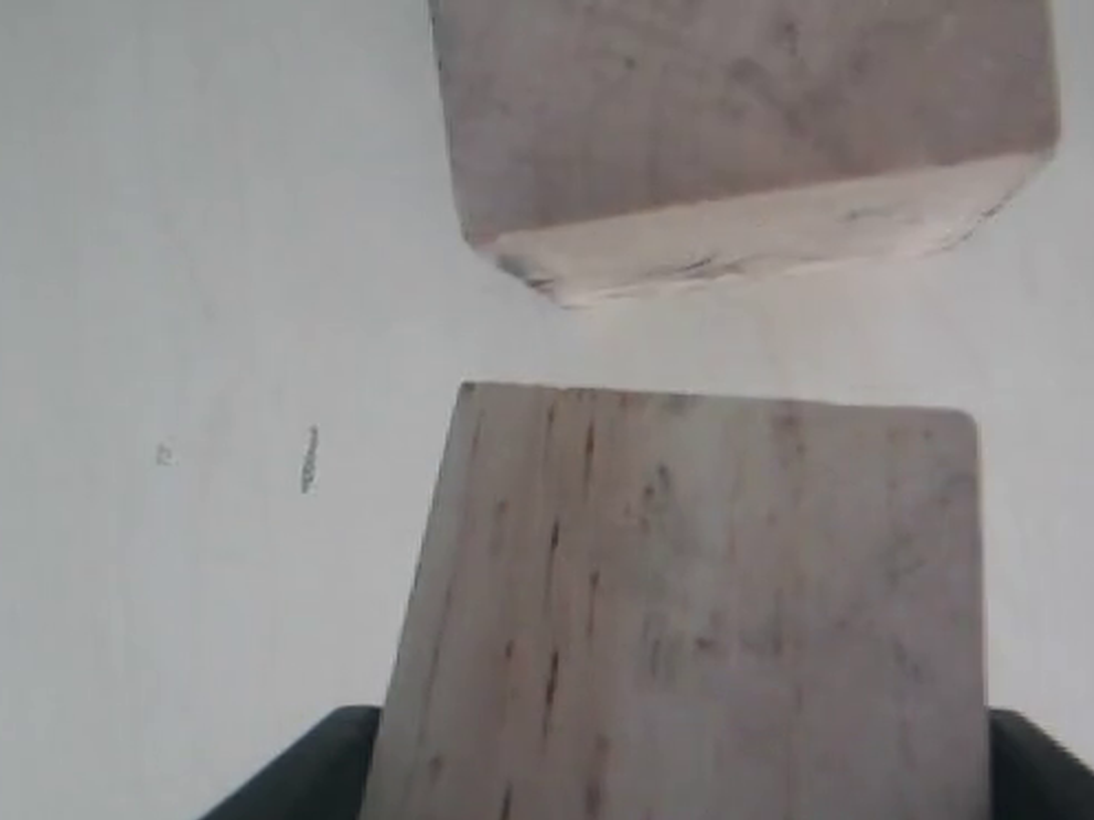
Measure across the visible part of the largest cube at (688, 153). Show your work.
Real size ≈ 7.7 cm
Opposite edges: (451, 153), (1050, 153)
Size in pixels = 1050 - 451 = 599 px
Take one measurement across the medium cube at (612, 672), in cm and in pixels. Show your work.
Real size ≈ 5.3 cm
Opposite edges: (398, 654), (985, 705)
Size in pixels = √((985 - 398)² + (705 - 654)²) = 589 px
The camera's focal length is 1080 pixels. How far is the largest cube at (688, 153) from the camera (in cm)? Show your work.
Depth = focal length · real size / size in pixels = 1080 · 7.7 / 599 = 13.9 cm
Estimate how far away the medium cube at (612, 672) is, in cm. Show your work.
Depth = focal length · real size / size in pixels = 1080 · 5.3 / 589 = 9.7 cm
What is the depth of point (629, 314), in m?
0.222
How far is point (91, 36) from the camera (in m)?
0.230
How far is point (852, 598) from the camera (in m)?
0.100
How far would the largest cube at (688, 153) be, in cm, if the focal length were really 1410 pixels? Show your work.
Depth = focal length · real size / size in pixels = 1410 · 7.7 / 599 = 18.1 cm
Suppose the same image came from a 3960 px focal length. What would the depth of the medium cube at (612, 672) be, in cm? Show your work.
Depth = focal length · real size / size in pixels = 3960 · 5.3 / 589 = 35.6 cm
